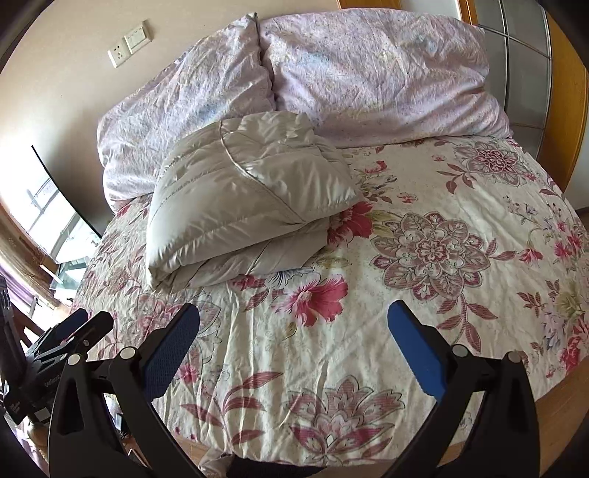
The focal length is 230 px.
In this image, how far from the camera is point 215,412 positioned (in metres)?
0.179

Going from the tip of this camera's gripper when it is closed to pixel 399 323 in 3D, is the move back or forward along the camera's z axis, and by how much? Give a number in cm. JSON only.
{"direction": "back", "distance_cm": 3.2}

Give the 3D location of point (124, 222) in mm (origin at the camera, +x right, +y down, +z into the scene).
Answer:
(-478, -46, 510)

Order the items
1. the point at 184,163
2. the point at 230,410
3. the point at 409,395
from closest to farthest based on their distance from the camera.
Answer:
1. the point at 409,395
2. the point at 230,410
3. the point at 184,163

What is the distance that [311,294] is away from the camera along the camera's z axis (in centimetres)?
24.6

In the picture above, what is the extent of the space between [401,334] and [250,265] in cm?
20.0

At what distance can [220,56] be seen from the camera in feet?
1.209

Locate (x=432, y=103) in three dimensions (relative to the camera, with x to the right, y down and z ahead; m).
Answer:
(0.281, -0.275, 0.335)

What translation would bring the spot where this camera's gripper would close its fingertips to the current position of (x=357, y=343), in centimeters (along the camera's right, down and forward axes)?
(6.1, 6.6, 7.0)

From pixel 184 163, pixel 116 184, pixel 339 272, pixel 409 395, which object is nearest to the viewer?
pixel 409 395

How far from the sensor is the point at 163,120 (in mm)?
457

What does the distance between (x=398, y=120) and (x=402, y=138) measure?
0.038 metres

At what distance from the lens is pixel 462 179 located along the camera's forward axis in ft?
0.957

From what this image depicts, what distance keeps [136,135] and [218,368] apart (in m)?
0.620

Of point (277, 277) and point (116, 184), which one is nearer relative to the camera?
point (277, 277)

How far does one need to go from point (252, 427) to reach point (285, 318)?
5.03 inches

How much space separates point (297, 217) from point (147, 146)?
0.526m

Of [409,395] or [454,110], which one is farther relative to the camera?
[454,110]

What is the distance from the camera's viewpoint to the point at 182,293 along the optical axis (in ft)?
0.968

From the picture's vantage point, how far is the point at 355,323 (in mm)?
214

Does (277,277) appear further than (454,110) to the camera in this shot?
No

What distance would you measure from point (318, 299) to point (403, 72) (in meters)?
0.435

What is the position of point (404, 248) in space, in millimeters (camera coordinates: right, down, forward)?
(133, 12, 251)

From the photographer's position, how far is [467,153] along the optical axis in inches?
12.96

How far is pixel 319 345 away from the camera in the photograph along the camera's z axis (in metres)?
0.208

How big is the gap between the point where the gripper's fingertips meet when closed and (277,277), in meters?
0.147

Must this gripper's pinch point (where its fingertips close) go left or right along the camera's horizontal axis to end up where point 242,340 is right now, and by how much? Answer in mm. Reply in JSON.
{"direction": "left", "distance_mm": 58}
